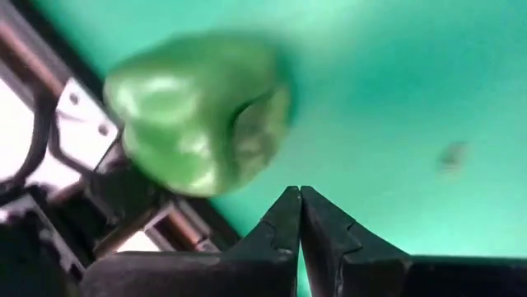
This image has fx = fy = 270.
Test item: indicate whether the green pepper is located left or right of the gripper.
left

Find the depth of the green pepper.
~10.9 cm

